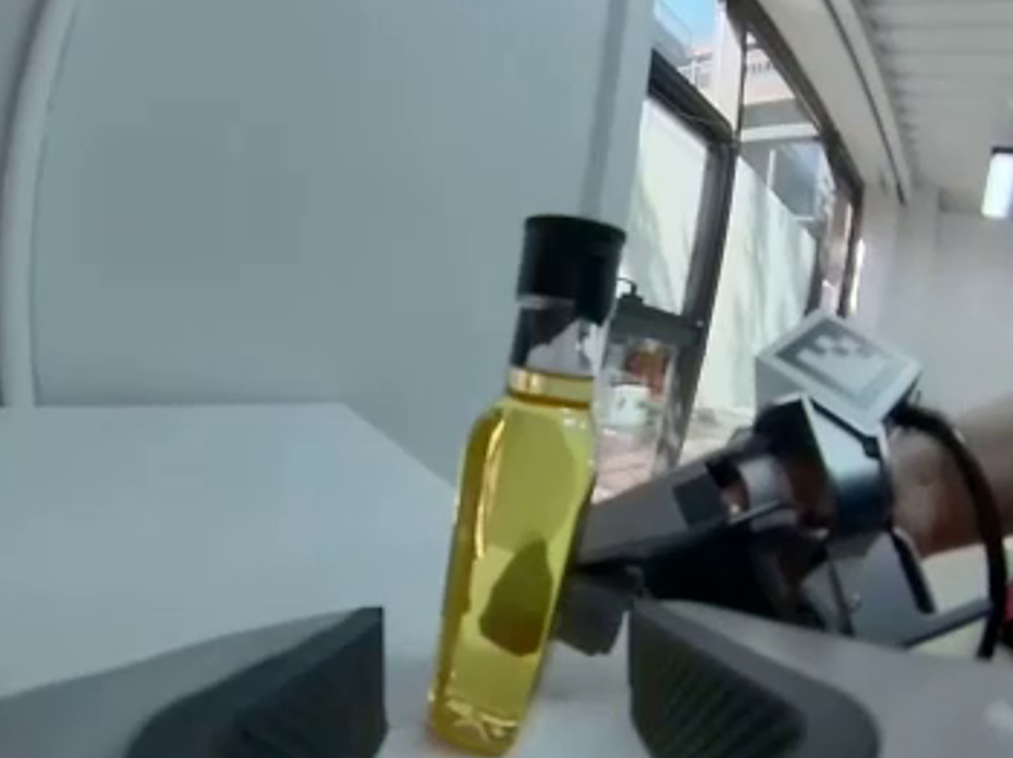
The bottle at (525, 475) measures 43mm across.
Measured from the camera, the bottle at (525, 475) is 139mm away.
